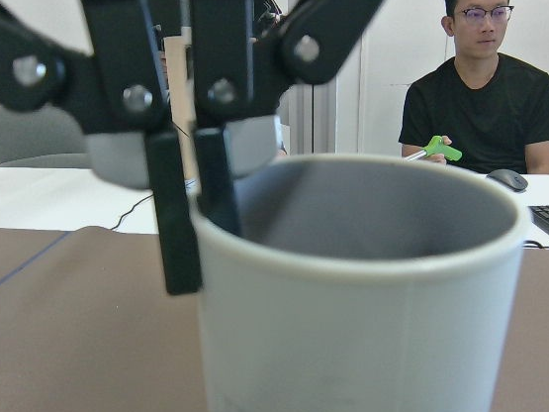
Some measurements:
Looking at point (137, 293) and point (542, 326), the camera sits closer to point (542, 326).
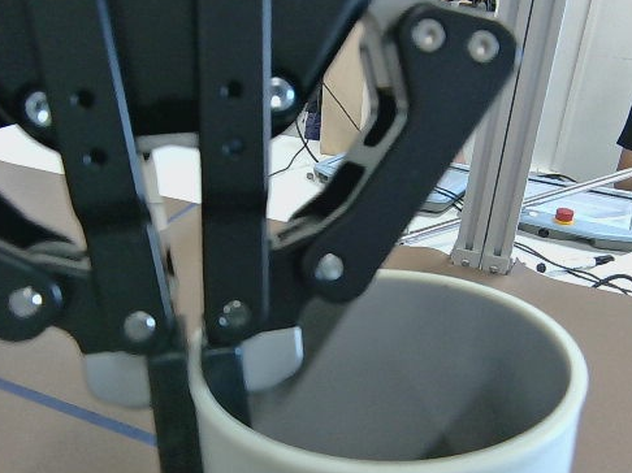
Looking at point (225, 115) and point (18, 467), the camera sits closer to point (225, 115).
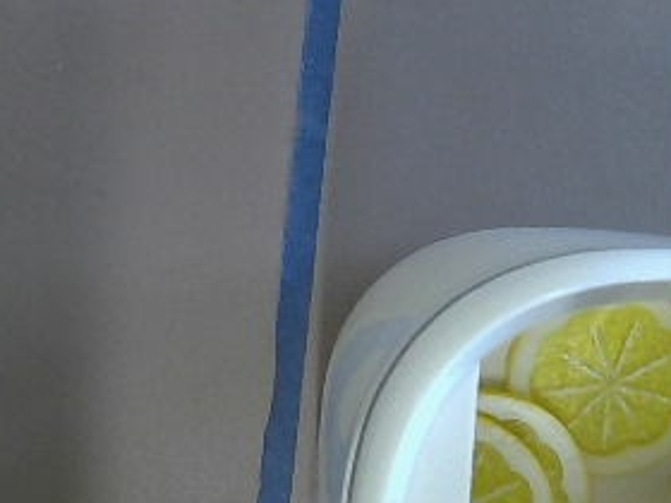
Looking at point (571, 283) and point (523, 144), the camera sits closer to point (571, 283).
